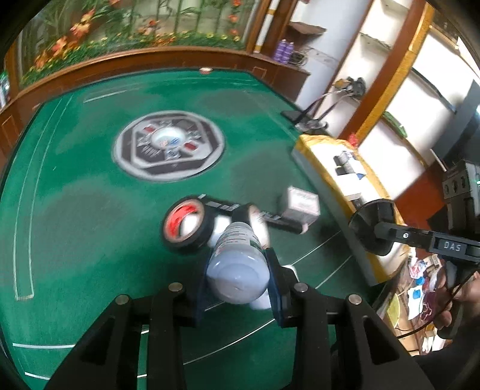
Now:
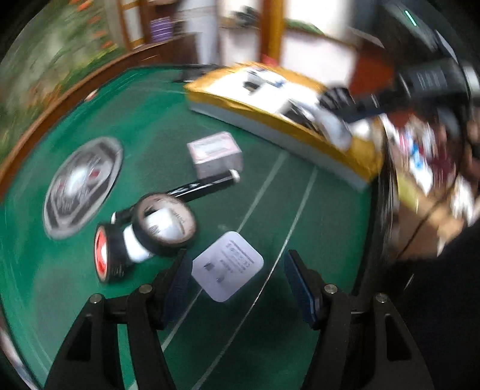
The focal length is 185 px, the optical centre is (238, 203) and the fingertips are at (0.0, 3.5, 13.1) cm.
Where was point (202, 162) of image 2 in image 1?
[293, 208]
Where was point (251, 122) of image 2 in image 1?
[331, 197]
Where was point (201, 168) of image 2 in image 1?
[288, 210]
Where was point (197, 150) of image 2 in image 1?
[294, 197]
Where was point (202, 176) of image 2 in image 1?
[284, 215]
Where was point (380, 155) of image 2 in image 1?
[394, 270]
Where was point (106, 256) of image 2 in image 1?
[194, 227]
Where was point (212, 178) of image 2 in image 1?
[290, 221]
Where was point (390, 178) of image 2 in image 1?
[390, 292]
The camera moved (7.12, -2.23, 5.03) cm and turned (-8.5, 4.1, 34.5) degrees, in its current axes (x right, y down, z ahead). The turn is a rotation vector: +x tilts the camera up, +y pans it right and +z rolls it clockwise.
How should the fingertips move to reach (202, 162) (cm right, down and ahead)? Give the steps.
Same point in image 1: (293, 208)
Lens distortion: small
With the camera's turn undone = (293, 208) rotated by (8.5, -4.1, -34.5) degrees = (266, 154)
Disparity in x = 266 − 202 = 64 px
Pixels from centre = 266 − 238 = 28 px
Depth = (focal length × move right − pixels from centre × move ahead) ÷ disparity = (185 × 7.12 − 28 × 5.03) ÷ 64 = (1317.2 − 140.84) ÷ 64 = 1176.36 ÷ 64 = 18.4 cm
Right of the camera = (x − centre x) × depth ÷ focal length = (202 − 238) × 18.4 ÷ 185 = -3.6 cm
Down from the camera = (y − centre y) × depth ÷ focal length = (162 − 203) × 18.4 ÷ 185 = -4.1 cm
Offset = (right, down, depth) − fingertips = (-3.6, -4.1, 18.4) − (0.0, 3.5, 13.1) = (-3.6, -7.6, 5.3) cm
Is that point where the fingertips would close? no
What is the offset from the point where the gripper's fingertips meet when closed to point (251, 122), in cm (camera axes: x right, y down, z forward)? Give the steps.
Same point in image 1: (331, 197)
Lens distortion: too large to triangulate
Depth by eye ≈ 22.0 cm
Right of the camera ≈ 1.7 cm
Down from the camera ≈ -10.3 cm
Offset = (right, down, depth) − fingertips = (1.7, -10.3, 22.0) − (0.0, 3.5, 13.1) = (1.7, -13.8, 8.9) cm
Is that point where the fingertips would close? no
